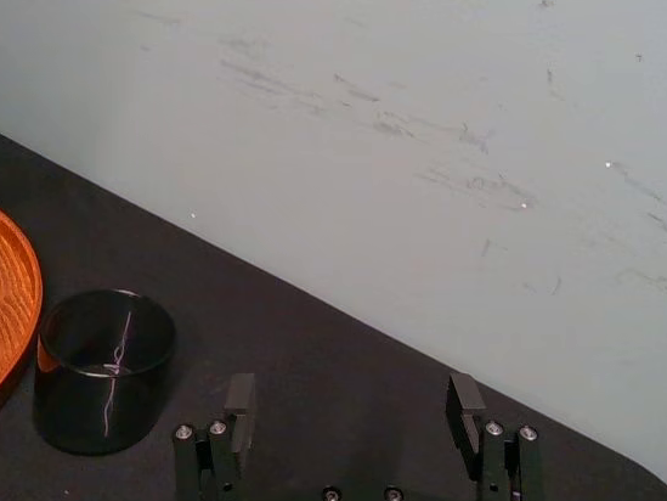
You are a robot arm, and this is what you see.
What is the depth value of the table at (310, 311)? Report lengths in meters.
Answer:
0.420 m
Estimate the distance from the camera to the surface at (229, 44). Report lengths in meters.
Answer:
0.381 m
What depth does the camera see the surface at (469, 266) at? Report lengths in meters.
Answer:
0.382 m
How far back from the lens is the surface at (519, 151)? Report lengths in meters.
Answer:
0.339 m
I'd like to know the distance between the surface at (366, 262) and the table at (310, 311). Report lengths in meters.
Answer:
0.066 m
